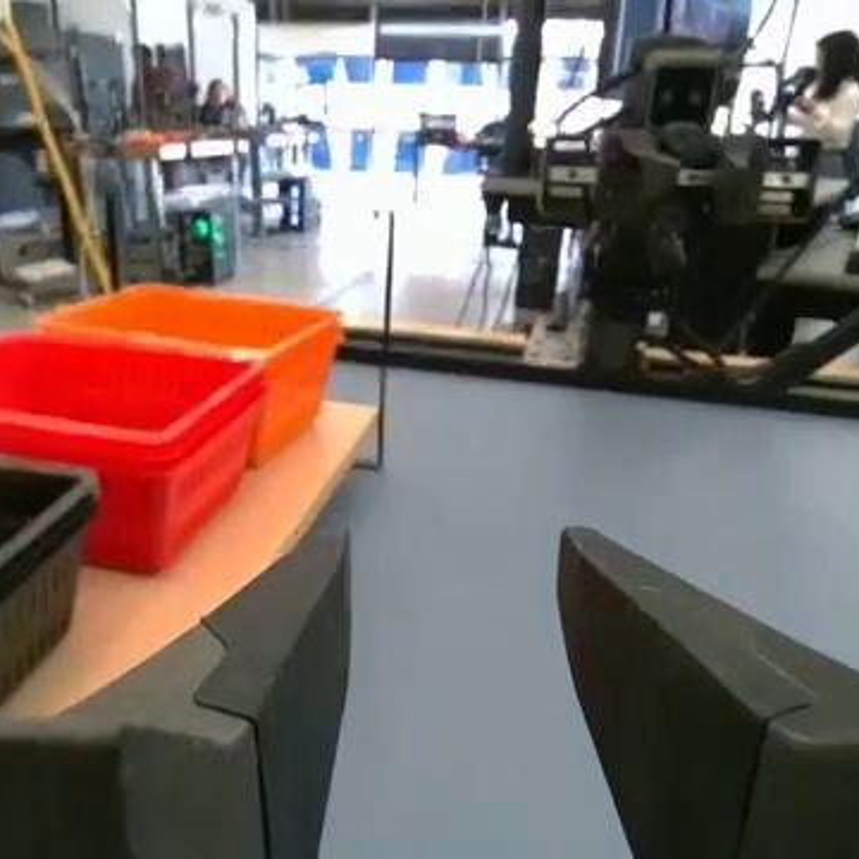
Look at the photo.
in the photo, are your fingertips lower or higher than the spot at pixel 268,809 Higher.
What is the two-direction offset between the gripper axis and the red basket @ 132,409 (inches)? left by 5.8; down by 2.9
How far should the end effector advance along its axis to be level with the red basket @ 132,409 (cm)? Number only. 30.5
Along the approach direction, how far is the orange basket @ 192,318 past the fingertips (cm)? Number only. 40.6
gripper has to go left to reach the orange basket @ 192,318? Yes.
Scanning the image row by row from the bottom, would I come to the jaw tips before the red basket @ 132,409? Yes.
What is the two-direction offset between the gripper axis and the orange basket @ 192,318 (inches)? left by 5.3; down by 1.7
